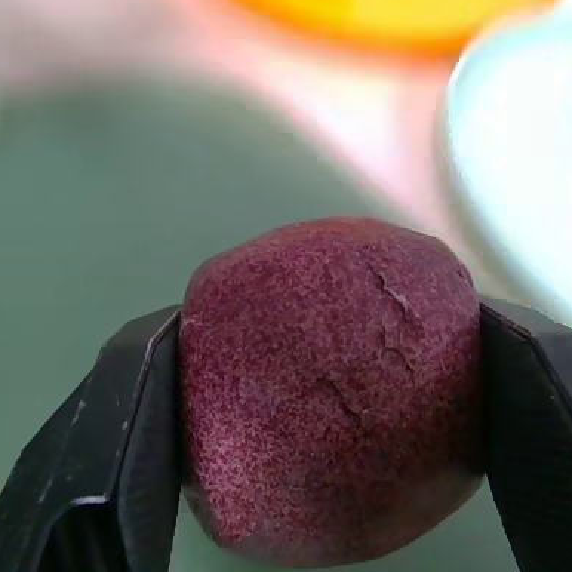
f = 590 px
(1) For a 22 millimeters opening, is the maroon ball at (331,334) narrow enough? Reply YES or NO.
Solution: NO
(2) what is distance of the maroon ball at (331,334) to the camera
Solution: The distance from the camera to the maroon ball at (331,334) is 77 millimeters.
